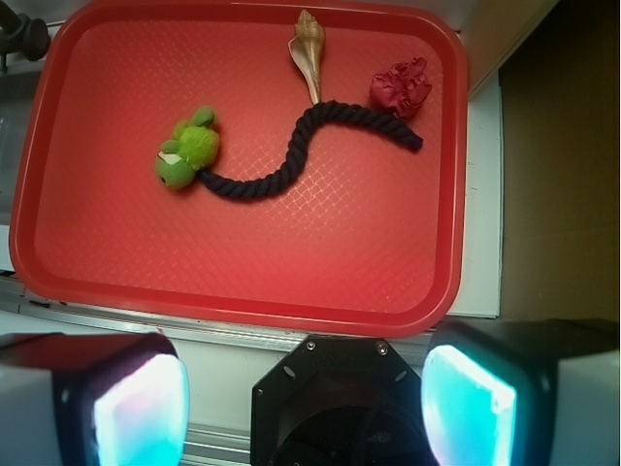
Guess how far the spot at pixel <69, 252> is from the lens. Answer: 29.5 centimetres
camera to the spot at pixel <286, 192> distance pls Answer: 29.3 centimetres
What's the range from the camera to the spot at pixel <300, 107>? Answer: 30.0 centimetres
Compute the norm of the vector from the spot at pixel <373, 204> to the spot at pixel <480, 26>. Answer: 18.8 centimetres
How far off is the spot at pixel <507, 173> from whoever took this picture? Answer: 28.5 centimetres
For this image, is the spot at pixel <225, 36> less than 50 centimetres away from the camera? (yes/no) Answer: yes
